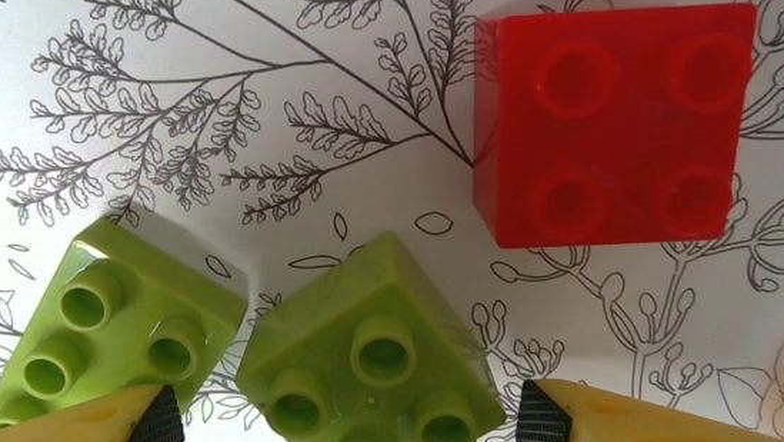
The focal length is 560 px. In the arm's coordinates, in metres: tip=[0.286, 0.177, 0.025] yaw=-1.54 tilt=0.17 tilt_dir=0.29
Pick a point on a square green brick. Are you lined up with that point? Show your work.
Square green brick: at (369, 382)
Spot straight below the gripper: (351, 408)
Gap right in the picture: about 0.003 m
Gap up in the picture: about 0.011 m
Picture right, in the arm's axes = (cos(yaw), sin(yaw)) = (cos(-1.54), sin(-1.54)) = (0.031, -1.000)
Picture up, in the arm's axes = (-sin(yaw), cos(yaw)) = (1.000, 0.031)
Move = gap right * picture right + gap up * picture up = 0.003 * (0.031, -1.000) + 0.011 * (1.000, 0.031) = (0.011, -0.003) m
Target = tip + move = (0.286, 0.177) + (0.011, -0.003) = (0.297, 0.174) m
Distance to move = sqrt(0.011^2 + (-0.003)^2) = 0.011 m
Lined up (within 0.02 m)? 0.011 < 0.02, so yes
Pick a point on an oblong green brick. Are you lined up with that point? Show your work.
Oblong green brick: at (104, 332)
Spot straight below the gripper: (351, 408)
Gap right in the picture: about -0.043 m
Gap up in the picture: about 0.011 m
Picture right, in the arm's axes = (cos(yaw), sin(yaw)) = (cos(-1.54), sin(-1.54)) = (0.031, -1.000)
Picture up, in the arm's axes = (-sin(yaw), cos(yaw)) = (1.000, 0.031)
Move = gap right * picture right + gap up * picture up = -0.043 * (0.031, -1.000) + 0.011 * (1.000, 0.031) = (0.010, 0.043) m
Target = tip + move = (0.286, 0.177) + (0.010, 0.043) = (0.296, 0.220) m
Distance to move = sqrt(0.010^2 + 0.043^2) = 0.044 m
Lined up (within 0.02 m)? 0.044 >= 0.02, so no
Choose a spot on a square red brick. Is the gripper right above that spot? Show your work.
Square red brick: at (619, 125)
Spot straight below the gripper: (351, 408)
Gap right in the picture: about 0.034 m
Gap up in the picture: about 0.048 m
Picture right, in the arm's axes = (cos(yaw), sin(yaw)) = (cos(-1.54), sin(-1.54)) = (0.031, -1.000)
Picture up, in the arm's axes = (-sin(yaw), cos(yaw)) = (1.000, 0.031)
Move = gap right * picture right + gap up * picture up = 0.034 * (0.031, -1.000) + 0.048 * (1.000, 0.031) = (0.049, -0.033) m
Target = tip + move = (0.286, 0.177) + (0.049, -0.033) = (0.335, 0.144) m
Distance to move = sqrt(0.049^2 + (-0.033)^2) = 0.059 m
Lined up (within 0.02 m)? 0.059 >= 0.02, so no
